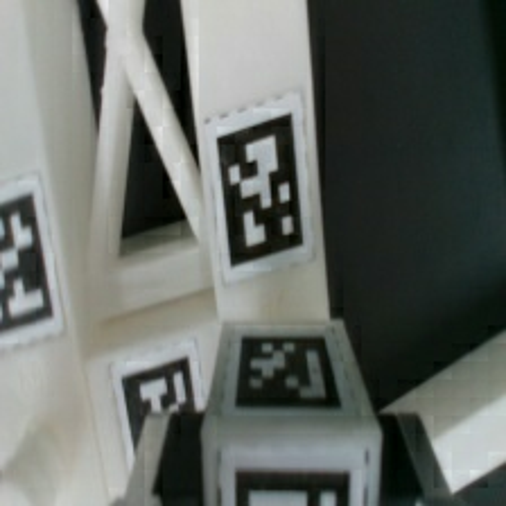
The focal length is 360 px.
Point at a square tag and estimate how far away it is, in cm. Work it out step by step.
Pixel: (256, 154)
Edges: (213, 193), (305, 183)
Span in pixels = sqrt((305 - 213)**2 + (193 - 183)**2) = 93 px
Physical span ~ 2.3 cm
Depth = focal length * physical span / span in pixels = 360 * 2.3 / 93 = 8.9 cm
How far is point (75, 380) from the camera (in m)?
0.098
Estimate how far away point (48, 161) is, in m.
0.091
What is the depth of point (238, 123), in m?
0.088
